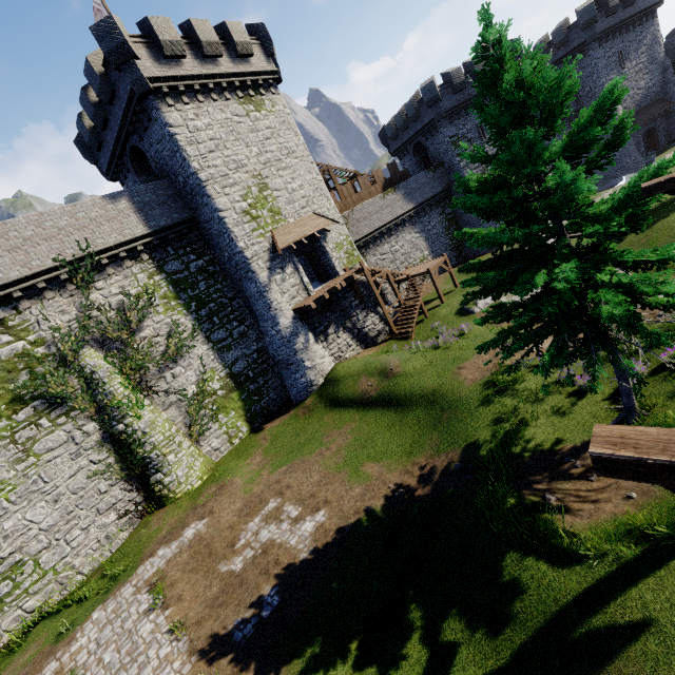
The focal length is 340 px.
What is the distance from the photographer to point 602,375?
12227 mm

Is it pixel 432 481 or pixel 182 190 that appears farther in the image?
pixel 182 190

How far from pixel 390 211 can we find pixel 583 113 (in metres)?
25.6

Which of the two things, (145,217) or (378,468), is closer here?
(378,468)

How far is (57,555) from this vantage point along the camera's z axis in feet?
51.9

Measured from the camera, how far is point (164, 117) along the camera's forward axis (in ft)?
61.0

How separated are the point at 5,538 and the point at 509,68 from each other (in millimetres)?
24684

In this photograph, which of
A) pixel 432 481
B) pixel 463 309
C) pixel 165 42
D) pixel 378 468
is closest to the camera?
pixel 432 481

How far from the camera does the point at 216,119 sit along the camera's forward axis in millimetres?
20594

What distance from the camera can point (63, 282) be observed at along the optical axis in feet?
55.9

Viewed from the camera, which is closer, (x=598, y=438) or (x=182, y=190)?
(x=598, y=438)

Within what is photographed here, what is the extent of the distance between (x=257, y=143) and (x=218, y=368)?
15.0 m

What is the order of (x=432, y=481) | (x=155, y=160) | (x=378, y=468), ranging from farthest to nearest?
(x=155, y=160) > (x=378, y=468) > (x=432, y=481)

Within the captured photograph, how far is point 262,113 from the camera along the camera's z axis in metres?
22.9

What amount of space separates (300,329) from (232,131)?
13.1 metres

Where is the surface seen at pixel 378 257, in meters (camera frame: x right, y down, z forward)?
(3.85, -7.55, 31.98)

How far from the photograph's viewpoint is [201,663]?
31.7 feet

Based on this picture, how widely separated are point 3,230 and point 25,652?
17592 mm

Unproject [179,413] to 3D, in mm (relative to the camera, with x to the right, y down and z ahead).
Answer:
(-9358, 4538, 20031)

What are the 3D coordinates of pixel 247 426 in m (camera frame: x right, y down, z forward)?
(-6.07, 6.00, 22.70)

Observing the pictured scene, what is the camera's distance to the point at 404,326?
25969 millimetres

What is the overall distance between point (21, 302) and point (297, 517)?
16.2m

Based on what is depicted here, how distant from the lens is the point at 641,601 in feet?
20.0
